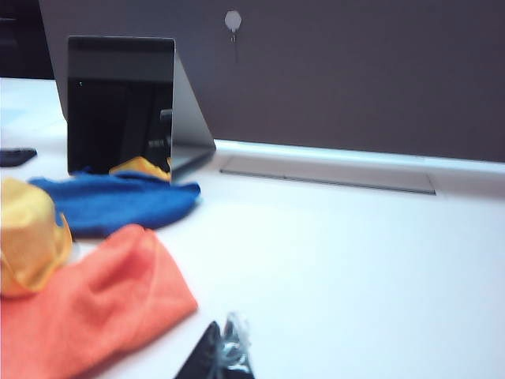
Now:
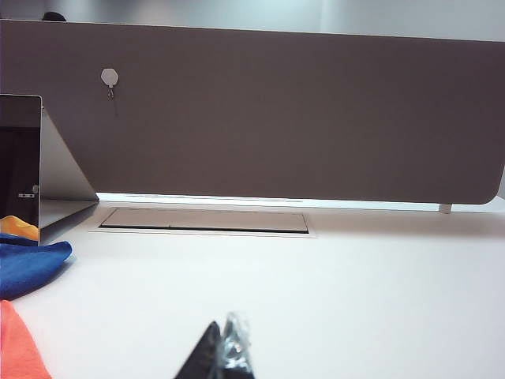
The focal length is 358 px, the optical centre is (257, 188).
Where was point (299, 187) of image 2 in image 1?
[426, 143]
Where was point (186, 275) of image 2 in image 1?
[309, 225]
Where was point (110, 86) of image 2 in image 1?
[233, 30]
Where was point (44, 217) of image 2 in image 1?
[173, 160]
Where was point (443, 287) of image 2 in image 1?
out of view
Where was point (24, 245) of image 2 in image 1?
[158, 183]
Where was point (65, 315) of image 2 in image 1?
[201, 249]
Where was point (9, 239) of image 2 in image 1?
[143, 177]
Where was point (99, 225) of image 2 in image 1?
[219, 171]
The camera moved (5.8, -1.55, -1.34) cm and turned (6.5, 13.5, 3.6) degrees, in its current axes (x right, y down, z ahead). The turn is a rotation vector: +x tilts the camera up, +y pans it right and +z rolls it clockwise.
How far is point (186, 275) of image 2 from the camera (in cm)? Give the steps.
Same point in image 1: (309, 225)
Lens distortion: small
Without the rotation = (309, 225) rotated by (-6.5, -13.5, -3.6) degrees = (228, 266)
Disparity in x = 228 - 186 = 42 px
Pixels from centre = 228 - 257 = -29 px
Depth = (focal length * move right - pixels from centre * move ahead) / disparity = (358 * 5.8 - (-29) * (-1.34)) / 42 = (2076.4 - 38.86) / 42 = 2037.54 / 42 = 48.5 cm
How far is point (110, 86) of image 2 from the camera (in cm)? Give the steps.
Same point in image 1: (233, 30)
Lens distortion: small
Without the rotation = (233, 30) rotated by (-6.5, -13.5, -3.6) degrees = (139, 75)
Disparity in x = 139 - 110 = 29 px
Pixels from centre = 139 - 257 = -118 px
Depth = (focal length * move right - pixels from centre * move ahead) / disparity = (358 * 5.8 - (-118) * (-1.34)) / 29 = (2076.4 - 158.12) / 29 = 1918.28 / 29 = 66.1 cm
